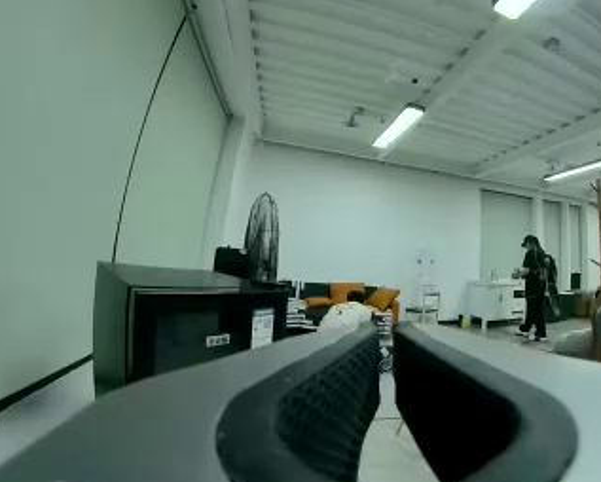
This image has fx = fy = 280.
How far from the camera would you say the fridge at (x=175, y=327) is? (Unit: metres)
0.595 metres
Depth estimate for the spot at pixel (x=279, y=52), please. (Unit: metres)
2.446 metres
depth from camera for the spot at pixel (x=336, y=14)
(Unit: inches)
70.5 inches
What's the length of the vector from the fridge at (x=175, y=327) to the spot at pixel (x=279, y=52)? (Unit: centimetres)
270.2 centimetres
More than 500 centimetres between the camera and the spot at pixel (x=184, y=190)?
no
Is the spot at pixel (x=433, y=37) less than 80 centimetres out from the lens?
no
